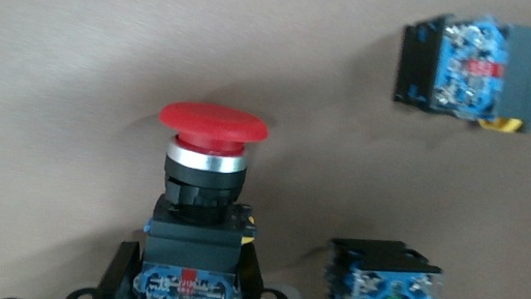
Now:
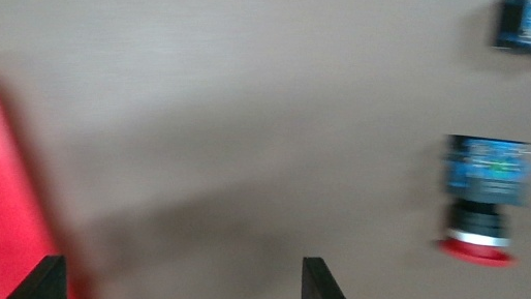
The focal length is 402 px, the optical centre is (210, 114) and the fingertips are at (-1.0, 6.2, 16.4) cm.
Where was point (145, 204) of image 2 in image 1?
out of view
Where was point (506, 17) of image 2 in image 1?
[412, 60]
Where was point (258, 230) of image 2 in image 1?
out of view
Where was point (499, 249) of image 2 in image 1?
out of view
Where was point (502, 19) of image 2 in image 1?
[408, 63]
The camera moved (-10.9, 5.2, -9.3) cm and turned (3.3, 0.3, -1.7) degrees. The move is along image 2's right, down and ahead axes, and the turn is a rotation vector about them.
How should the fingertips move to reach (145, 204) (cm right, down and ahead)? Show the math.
Match in image 1: out of view, so can't triangulate
Estimated depth ≈ 25.5 cm
Right of the camera = (x − centre x) × depth ÷ focal length = (145 − 210) × 25.5 ÷ 402 = -4.1 cm
Down from the camera = (y − centre y) × depth ÷ focal length = (204 − 114) × 25.5 ÷ 402 = 5.7 cm
Offset = (right, down, depth) − fingertips = (-4.1, 5.7, 25.5) − (-1.0, 6.2, 16.4) = (-3.1, -0.5, 9.1) cm
If I closed now, would that point be between the fingertips? no
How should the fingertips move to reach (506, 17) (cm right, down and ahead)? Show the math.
Match in image 1: (412, 60)
Lens distortion: small
With the camera's turn undone = (412, 60) rotated by (-3.3, -0.3, 1.7) degrees = (409, 89)
Shift in x = 409 − 506 = -97 px
Pixels from centre = 409 − 210 = 199 px
Depth = (focal length × move right − pixels from centre × move ahead) ÷ shift = (402 × (-10.9) − 199 × (-9.3)) ÷ (-97) = (-4381.8 − (-1850.7)) ÷ (-97) = -2531.1 ÷ (-97) = 26.1 cm
Right of the camera ≈ 19.5 cm
Down from the camera ≈ -6.4 cm
Offset = (right, down, depth) − fingertips = (19.5, -6.4, 26.1) − (-1.0, 6.2, 16.4) = (20.5, -12.6, 9.7) cm
If I closed now, would that point be between the fingertips? no
